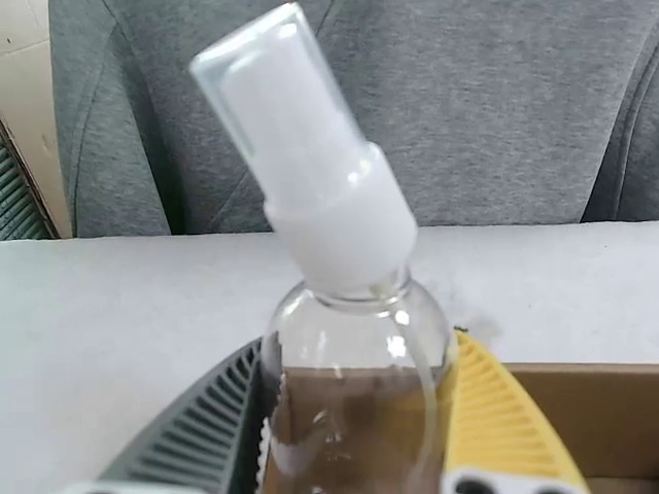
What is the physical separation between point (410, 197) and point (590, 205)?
149 millimetres

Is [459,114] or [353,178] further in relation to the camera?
[459,114]

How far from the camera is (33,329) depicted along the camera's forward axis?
227 millimetres

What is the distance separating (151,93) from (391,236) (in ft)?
0.85

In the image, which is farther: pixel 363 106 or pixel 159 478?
pixel 363 106

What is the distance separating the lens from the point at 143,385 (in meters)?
0.20

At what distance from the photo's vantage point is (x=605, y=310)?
9.57 inches

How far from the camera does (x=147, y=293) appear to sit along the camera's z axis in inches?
9.87

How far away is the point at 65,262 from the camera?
271mm

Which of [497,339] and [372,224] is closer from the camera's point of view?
[372,224]

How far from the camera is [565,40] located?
10.41 inches

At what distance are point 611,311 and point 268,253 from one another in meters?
0.19

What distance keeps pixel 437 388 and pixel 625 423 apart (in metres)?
0.09

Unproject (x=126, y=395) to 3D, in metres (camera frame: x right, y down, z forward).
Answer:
(-0.086, 0.062, 0.197)

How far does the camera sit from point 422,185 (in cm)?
30.7

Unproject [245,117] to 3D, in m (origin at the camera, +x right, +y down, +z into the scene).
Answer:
(-0.014, -0.022, 0.078)

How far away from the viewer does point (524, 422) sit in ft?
0.28

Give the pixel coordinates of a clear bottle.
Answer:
(354,371)
